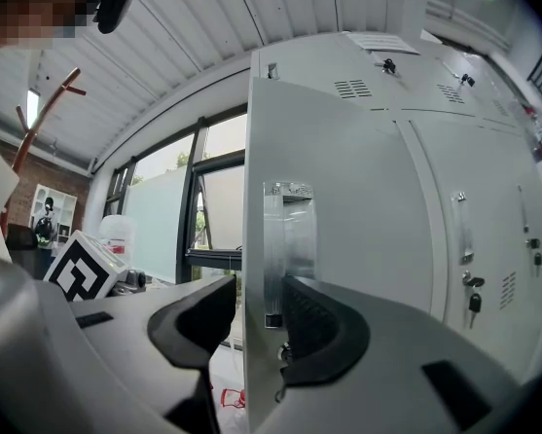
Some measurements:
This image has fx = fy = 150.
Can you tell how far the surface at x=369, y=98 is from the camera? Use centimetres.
Approximately 21 cm.
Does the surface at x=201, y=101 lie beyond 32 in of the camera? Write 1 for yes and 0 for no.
1
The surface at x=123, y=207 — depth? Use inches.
Roughly 66 in.
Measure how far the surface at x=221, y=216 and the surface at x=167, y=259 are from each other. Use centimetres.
My estimate is 70 cm.
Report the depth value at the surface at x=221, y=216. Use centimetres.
Around 127 cm.
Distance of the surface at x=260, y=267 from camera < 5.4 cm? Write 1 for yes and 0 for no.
0
